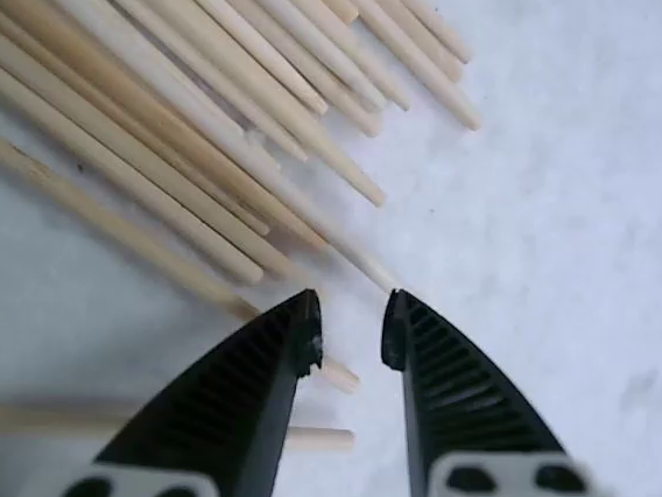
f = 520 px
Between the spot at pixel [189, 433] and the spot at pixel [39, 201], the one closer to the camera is the spot at pixel [189, 433].
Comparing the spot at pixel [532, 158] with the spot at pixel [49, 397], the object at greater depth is the spot at pixel [532, 158].
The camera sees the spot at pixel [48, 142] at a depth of 13.3 cm.
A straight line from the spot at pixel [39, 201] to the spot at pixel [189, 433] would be 7.6 cm long.
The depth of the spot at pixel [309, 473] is 15.4 cm.
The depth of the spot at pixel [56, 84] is 12.3 cm.
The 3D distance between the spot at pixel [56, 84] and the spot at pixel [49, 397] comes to 7.4 cm.
